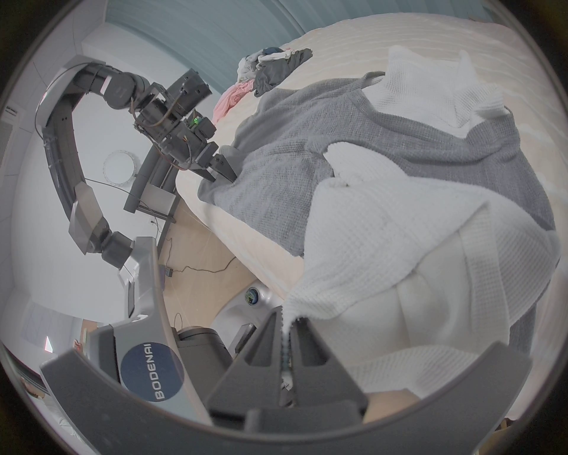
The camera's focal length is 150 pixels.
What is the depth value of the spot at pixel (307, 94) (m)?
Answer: 0.23 m.
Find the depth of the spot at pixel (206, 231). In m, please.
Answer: 1.28 m.
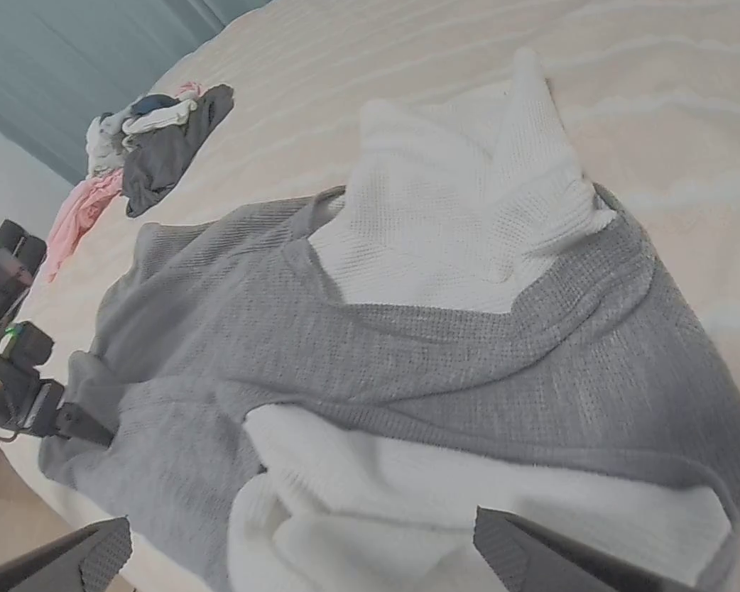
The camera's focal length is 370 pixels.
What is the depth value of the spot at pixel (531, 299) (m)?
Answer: 0.17 m.
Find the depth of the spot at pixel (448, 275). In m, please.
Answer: 0.22 m.
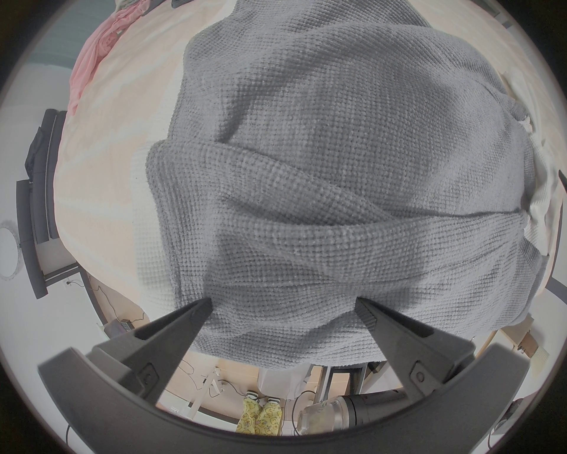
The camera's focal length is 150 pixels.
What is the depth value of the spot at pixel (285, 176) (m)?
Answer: 0.07 m.
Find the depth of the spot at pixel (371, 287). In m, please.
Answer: 0.08 m.
